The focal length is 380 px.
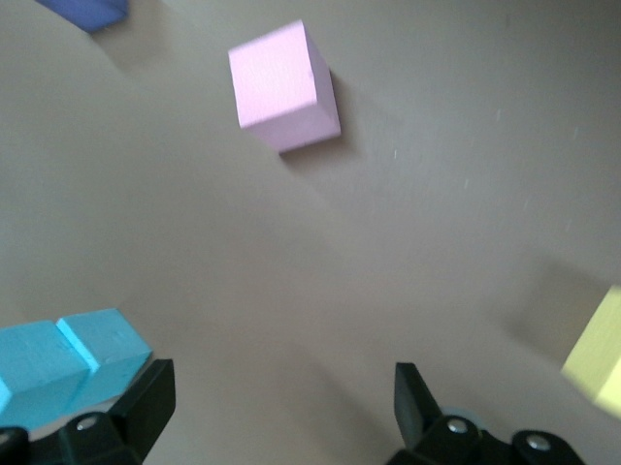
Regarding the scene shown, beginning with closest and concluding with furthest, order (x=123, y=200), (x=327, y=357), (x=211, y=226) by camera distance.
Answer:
(x=327, y=357) → (x=211, y=226) → (x=123, y=200)

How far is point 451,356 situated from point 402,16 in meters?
0.266

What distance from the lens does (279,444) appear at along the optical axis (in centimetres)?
31.0

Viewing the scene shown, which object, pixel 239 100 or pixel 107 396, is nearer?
pixel 239 100

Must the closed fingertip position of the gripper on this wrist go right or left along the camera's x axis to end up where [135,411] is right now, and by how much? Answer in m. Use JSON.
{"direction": "left", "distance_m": 0.045}

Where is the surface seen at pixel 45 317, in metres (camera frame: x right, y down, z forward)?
(-0.302, 0.094, 0.419)

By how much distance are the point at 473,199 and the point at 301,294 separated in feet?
0.503

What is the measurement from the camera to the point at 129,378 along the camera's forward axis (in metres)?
0.362

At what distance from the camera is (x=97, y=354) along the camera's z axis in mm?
316

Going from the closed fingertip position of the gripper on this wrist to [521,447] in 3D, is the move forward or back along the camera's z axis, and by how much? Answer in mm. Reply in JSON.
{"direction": "back", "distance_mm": 70}

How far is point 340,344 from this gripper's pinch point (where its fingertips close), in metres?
0.141

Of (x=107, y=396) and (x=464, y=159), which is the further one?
(x=107, y=396)

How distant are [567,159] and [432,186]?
89 millimetres

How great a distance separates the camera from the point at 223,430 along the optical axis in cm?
33.0

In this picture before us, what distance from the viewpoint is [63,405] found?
1.013 ft

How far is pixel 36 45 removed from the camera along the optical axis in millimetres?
453

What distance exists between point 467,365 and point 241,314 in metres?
0.186

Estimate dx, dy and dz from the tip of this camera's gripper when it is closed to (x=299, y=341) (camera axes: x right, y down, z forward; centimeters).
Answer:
(0.0, 2.9, 14.7)

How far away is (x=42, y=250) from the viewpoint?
427 mm

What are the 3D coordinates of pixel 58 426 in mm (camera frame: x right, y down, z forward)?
(-275, 209, 403)

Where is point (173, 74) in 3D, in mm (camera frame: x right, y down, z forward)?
(-141, -162, 376)

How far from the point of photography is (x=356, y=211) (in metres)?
0.301

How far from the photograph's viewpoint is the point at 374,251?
0.965 feet

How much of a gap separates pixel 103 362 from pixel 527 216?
35.0 cm

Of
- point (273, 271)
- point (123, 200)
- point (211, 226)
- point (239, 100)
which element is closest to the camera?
point (239, 100)

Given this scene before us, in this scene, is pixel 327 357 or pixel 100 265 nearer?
pixel 327 357

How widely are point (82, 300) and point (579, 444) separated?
452 millimetres
